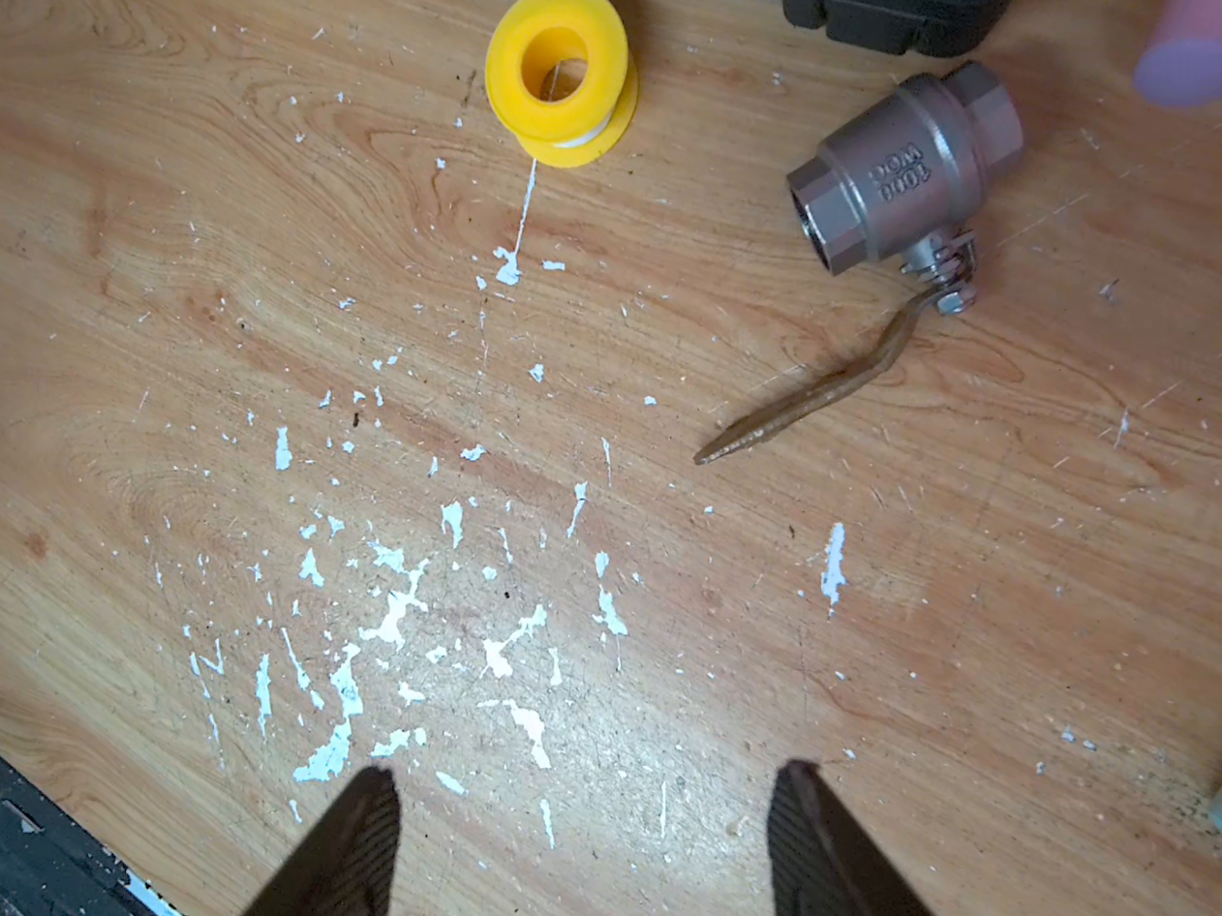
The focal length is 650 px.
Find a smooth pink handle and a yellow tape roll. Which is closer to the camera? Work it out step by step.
Smooth pink handle: at (1196, 59), depth ~ 18.7 cm
Yellow tape roll: at (557, 71), depth ~ 26.9 cm
Comparison: 18.7 < 26.9
Answer: smooth pink handle
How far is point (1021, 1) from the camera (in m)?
0.231
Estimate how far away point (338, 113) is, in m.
0.312
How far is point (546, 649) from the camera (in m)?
0.279
